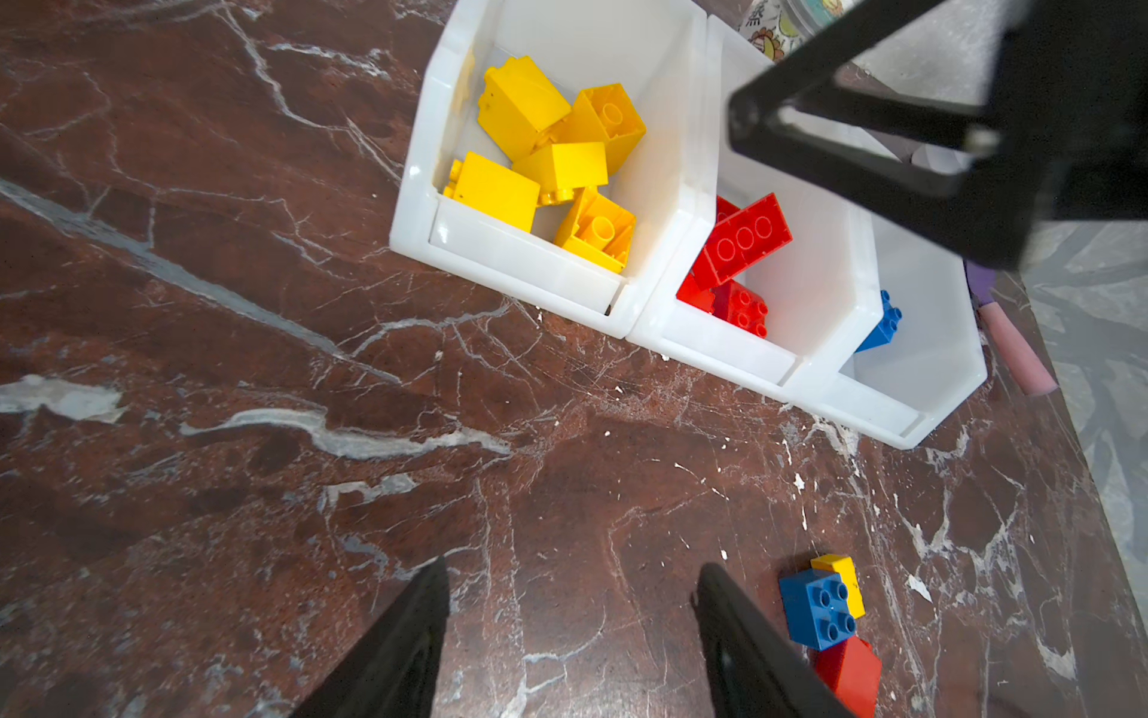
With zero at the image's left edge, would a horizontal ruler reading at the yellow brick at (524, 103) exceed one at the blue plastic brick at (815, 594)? No
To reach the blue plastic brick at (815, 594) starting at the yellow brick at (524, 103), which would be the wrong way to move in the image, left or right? Left
